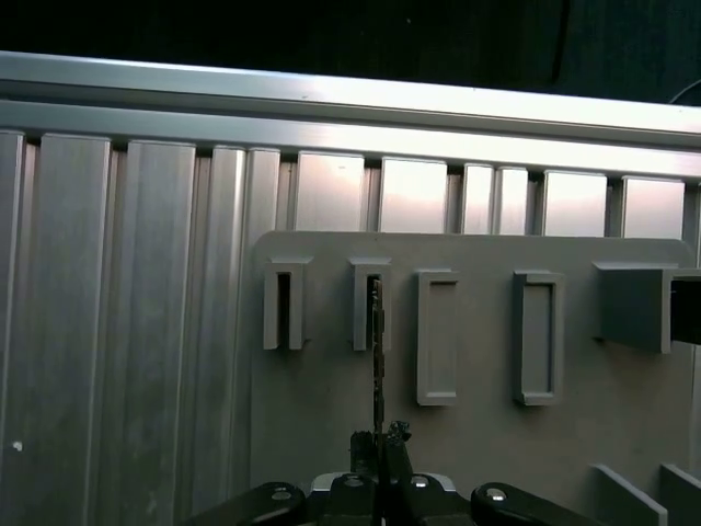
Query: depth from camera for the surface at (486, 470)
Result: roughly 20.2 centimetres
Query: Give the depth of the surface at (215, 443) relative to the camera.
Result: roughly 19.9 centimetres
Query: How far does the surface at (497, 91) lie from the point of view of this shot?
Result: roughly 20.6 centimetres
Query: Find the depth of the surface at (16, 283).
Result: roughly 19.6 centimetres
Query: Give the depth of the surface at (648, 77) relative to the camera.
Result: roughly 106.2 centimetres
